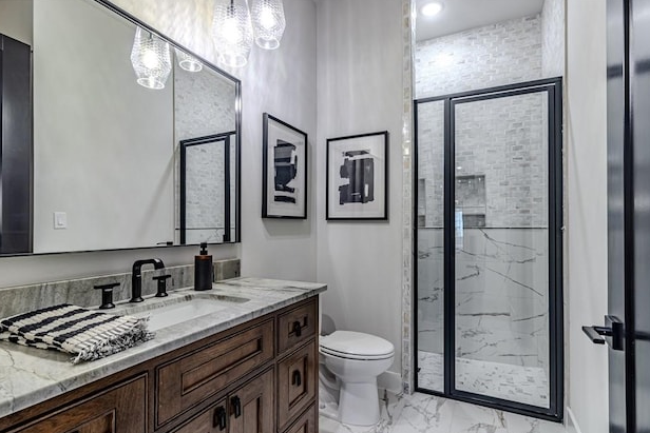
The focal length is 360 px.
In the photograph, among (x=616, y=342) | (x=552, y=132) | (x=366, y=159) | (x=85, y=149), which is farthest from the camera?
(x=366, y=159)

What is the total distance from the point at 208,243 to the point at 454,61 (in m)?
2.78

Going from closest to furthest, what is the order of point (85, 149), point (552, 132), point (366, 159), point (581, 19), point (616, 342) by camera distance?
point (616, 342), point (85, 149), point (581, 19), point (552, 132), point (366, 159)

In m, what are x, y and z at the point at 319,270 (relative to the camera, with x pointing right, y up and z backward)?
(-0.04, -0.41, -2.73)

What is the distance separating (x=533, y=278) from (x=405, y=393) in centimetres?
112

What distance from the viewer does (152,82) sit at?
4.82 ft

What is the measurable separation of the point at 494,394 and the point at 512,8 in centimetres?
294

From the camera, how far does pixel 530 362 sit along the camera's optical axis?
88.7 inches

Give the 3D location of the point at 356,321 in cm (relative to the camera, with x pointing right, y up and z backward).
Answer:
(23, -77, -259)

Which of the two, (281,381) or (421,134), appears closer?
(281,381)

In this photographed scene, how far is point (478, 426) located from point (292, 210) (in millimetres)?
1696

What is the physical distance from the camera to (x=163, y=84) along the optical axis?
1.51 metres

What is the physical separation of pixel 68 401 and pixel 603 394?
5.90 ft

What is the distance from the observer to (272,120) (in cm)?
222

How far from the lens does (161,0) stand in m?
1.51

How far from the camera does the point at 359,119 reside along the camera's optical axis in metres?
2.60

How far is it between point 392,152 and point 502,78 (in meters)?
1.45

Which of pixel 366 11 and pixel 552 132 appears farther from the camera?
pixel 366 11

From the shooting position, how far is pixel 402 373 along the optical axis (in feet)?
7.90

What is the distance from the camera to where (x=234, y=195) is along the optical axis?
1.91 meters

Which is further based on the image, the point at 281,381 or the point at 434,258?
the point at 434,258

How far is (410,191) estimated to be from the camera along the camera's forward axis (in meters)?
2.42

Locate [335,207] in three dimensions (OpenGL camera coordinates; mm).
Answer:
(76, 71, -2670)
